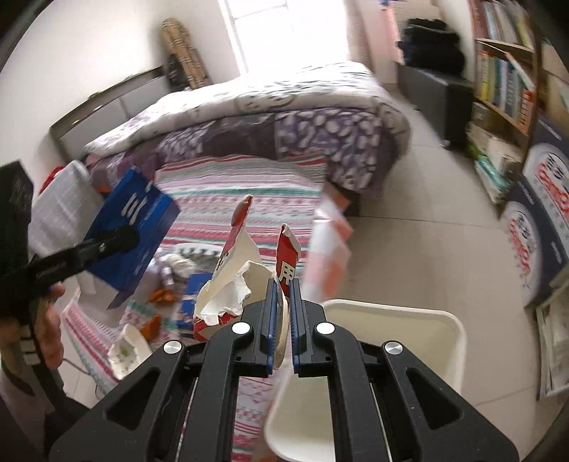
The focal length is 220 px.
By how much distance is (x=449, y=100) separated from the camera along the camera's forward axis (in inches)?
27.02

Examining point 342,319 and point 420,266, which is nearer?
point 342,319

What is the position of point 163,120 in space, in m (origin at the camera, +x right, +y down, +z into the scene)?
(-0.542, -0.500, 0.776)

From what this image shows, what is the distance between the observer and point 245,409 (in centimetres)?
19.9

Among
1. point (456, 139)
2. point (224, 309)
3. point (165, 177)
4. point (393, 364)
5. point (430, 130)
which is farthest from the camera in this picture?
point (430, 130)

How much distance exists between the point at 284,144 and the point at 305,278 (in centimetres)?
40.1

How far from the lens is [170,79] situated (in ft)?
6.016

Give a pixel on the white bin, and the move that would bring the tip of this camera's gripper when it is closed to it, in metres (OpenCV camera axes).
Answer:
[391, 316], offset (0.142, 0.076, 0.123)

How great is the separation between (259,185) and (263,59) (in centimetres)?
251.6

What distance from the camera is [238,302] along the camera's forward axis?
12.6 cm

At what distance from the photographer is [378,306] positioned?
0.256 m

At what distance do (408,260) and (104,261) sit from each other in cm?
67.9

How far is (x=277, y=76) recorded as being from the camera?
2.896 ft

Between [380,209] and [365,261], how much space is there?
0.234 m

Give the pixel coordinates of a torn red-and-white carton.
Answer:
[245,270]

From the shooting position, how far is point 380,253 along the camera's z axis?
614 mm

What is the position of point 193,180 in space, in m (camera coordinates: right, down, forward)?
(-0.260, -0.148, 0.579)

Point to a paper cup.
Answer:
[125, 350]

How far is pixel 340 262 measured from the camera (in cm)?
35.6

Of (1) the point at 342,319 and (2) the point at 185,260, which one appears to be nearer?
(1) the point at 342,319
